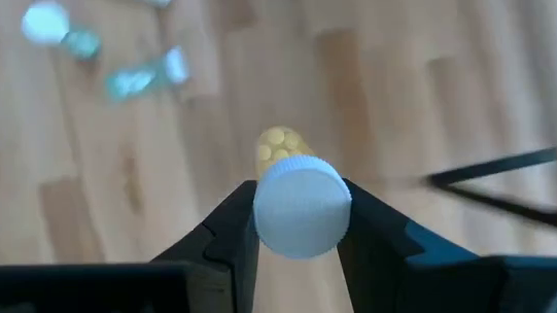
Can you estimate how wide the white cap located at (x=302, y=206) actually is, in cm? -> 2.5
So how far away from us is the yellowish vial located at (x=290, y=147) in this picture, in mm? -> 142
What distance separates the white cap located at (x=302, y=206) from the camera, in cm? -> 8.5
